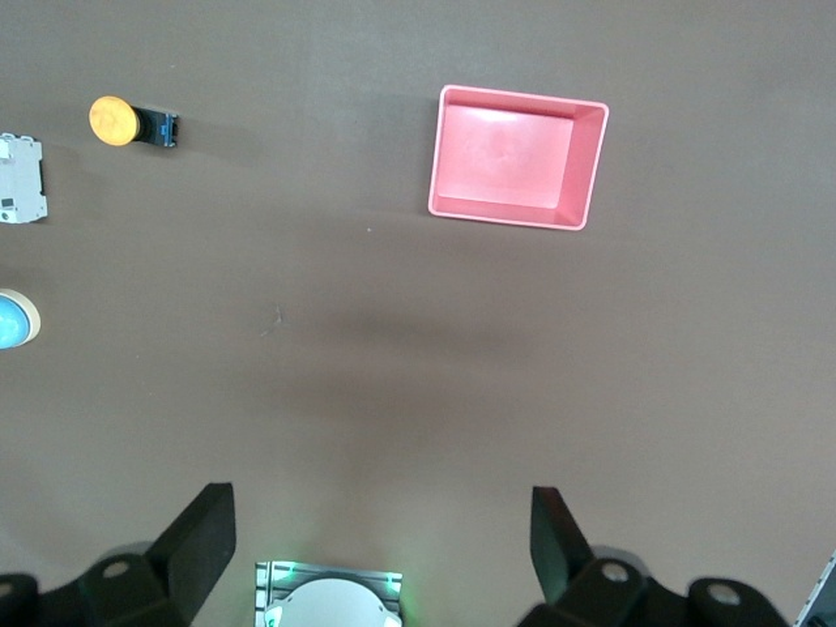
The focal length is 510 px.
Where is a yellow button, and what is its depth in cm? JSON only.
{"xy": [118, 120], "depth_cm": 41.6}
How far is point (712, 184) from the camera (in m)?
0.517
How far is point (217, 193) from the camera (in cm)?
51.4
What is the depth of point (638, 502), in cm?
65.1
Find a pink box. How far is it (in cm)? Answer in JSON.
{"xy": [519, 157], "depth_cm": 50.4}
